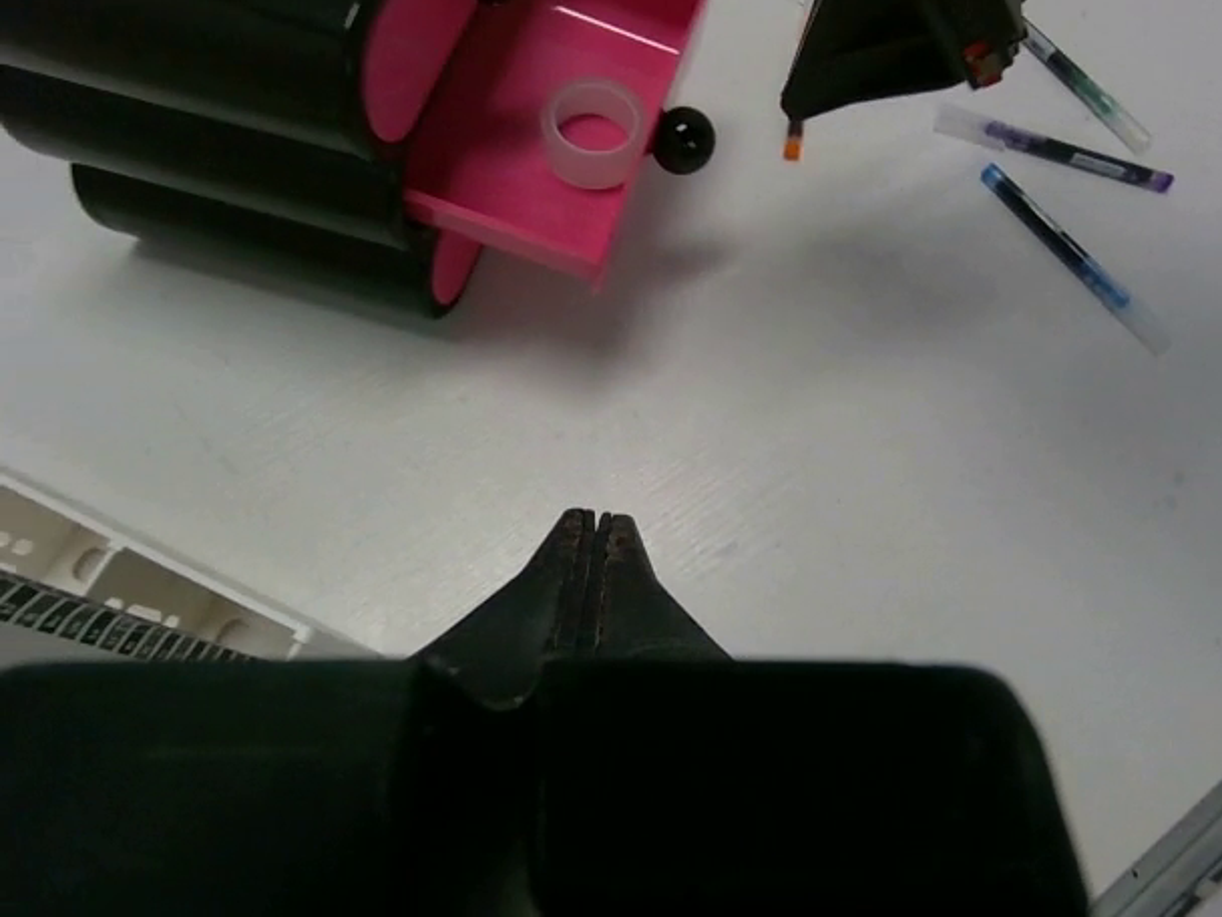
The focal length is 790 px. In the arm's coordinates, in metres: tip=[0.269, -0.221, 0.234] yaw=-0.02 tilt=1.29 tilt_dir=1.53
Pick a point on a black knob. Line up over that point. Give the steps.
Black knob: at (686, 131)
Where the gripper would land: (595, 677)
Error right in the picture ~ 0.037 m
Error up in the picture ~ 0.229 m
Picture right, in the arm's axes = (cos(yaw), sin(yaw)) = (cos(-0.02), sin(-0.02)) = (1.000, -0.020)
Picture up, in the arm's axes = (-sin(yaw), cos(yaw)) = (0.020, 1.000)
Move = error right * picture right + error up * picture up = 0.037 * (1.000, -0.020) + 0.229 * (0.020, 1.000) = (0.042, 0.228) m
Target = tip + move = (0.269, -0.221) + (0.042, 0.228) = (0.311, 0.007) m
Length of the move = sqrt(0.042**2 + 0.228**2) = 0.232 m
Lined up before the move (within 0.02 m)? 0.232 >= 0.02, so no
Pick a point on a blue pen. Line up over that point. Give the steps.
Blue pen: at (1122, 304)
Where the gripper would land: (595, 677)
Error right in the picture ~ 0.290 m
Error up in the picture ~ 0.199 m
Picture right, in the arm's axes = (cos(yaw), sin(yaw)) = (cos(-0.02), sin(-0.02)) = (1.000, -0.020)
Picture up, in the arm's axes = (-sin(yaw), cos(yaw)) = (0.020, 1.000)
Move = error right * picture right + error up * picture up = 0.290 * (1.000, -0.020) + 0.199 * (0.020, 1.000) = (0.294, 0.193) m
Target = tip + move = (0.269, -0.221) + (0.294, 0.193) = (0.563, -0.028) m
Length of the move = sqrt(0.294**2 + 0.193**2) = 0.352 m
Lined up before the move (within 0.02 m)? 0.352 >= 0.02, so no
